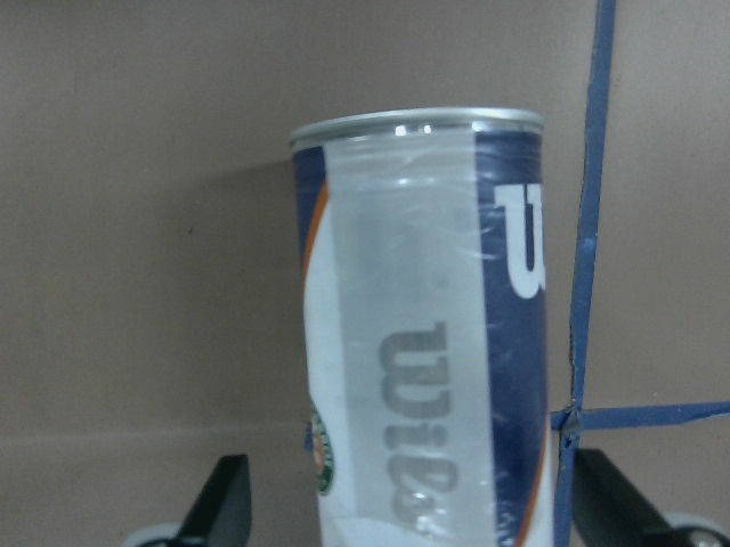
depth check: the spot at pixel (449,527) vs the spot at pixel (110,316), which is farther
spot at pixel (110,316)
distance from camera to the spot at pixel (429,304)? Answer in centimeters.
13.1
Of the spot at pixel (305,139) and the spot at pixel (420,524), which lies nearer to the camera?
spot at pixel (420,524)
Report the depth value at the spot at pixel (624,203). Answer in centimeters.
22.9
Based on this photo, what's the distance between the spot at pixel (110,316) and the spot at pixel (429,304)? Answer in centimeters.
11.5
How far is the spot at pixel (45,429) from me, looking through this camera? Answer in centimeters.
17.8
